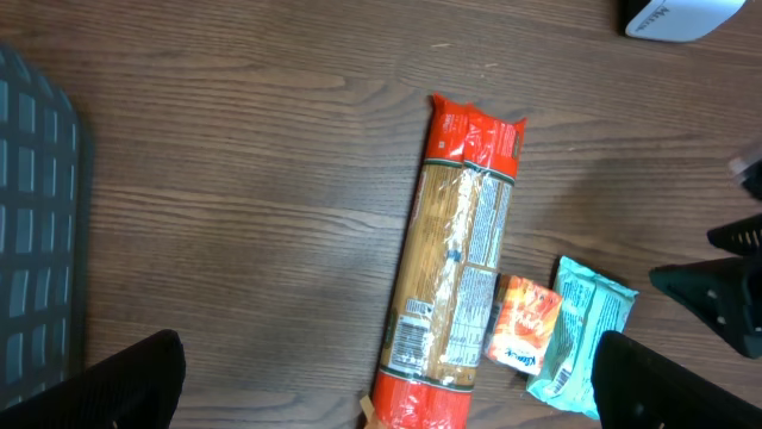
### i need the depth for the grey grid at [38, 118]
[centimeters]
25.2 cm

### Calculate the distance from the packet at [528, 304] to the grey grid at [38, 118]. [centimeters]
38.8 cm

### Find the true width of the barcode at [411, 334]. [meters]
0.026 m

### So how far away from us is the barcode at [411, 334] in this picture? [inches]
12.5 in

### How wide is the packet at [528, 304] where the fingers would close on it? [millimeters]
56 mm

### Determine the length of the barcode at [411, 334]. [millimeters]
42 mm

